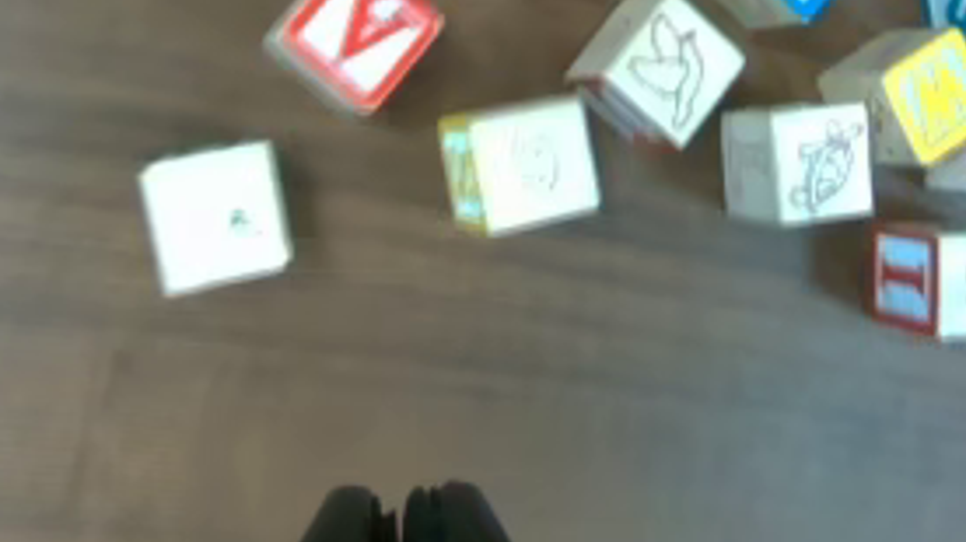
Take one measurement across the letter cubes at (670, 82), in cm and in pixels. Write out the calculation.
Physical span ≈ 3.8 cm
Edges: (607, 19), (706, 118)
Span in pixels = √((706 − 607)² + (118 − 19)²) = 140 px
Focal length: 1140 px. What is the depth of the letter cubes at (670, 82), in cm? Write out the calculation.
Distance = focal length × physical span / span in pixels = 1140 × 3.8 / 140 = 30.9 cm
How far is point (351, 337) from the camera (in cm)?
30.7
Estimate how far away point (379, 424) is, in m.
0.310
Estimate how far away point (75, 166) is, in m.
0.289
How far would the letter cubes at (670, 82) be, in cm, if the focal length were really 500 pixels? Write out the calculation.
Distance = focal length × physical span / span in pixels = 500 × 3.8 / 140 = 13.6 cm
